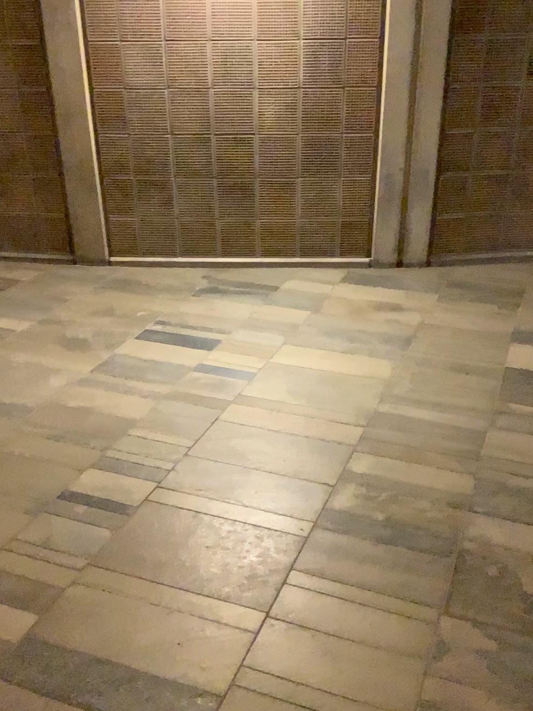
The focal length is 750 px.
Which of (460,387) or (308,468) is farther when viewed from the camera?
(460,387)

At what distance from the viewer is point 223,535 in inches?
95.9

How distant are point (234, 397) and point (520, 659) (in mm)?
1669

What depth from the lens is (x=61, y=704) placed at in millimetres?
1838

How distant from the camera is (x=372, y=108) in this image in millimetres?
4398

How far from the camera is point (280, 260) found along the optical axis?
15.8ft

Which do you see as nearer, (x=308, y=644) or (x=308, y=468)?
(x=308, y=644)

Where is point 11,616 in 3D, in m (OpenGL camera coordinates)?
(-0.72, -0.74, -2.11)

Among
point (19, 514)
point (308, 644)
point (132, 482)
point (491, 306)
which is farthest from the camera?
point (491, 306)

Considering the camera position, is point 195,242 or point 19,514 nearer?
point 19,514

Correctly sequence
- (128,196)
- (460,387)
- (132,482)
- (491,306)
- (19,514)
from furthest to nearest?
(128,196)
(491,306)
(460,387)
(132,482)
(19,514)

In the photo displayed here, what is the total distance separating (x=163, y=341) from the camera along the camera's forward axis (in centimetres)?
382

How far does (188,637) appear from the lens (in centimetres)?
203

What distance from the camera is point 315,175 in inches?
181

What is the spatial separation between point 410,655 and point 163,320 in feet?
8.23

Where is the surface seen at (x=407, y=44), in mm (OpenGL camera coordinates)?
(788, 1735, -4237)

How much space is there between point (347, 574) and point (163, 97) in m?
3.19

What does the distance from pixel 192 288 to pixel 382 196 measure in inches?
50.8

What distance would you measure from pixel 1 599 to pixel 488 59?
3821mm

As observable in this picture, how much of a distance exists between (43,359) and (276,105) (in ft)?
6.64

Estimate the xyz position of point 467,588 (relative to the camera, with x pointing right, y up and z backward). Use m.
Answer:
(0.59, -0.68, -2.18)

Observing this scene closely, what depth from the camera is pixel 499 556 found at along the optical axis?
90.9 inches

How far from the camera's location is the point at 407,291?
4406mm
